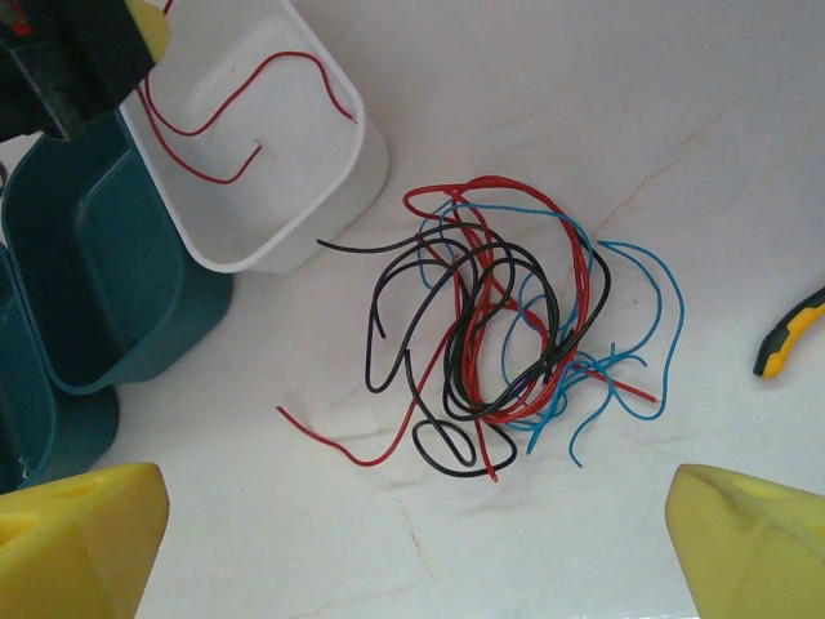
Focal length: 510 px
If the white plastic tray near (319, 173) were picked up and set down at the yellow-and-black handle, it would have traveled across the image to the right.
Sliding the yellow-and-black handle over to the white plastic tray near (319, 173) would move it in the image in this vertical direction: up.
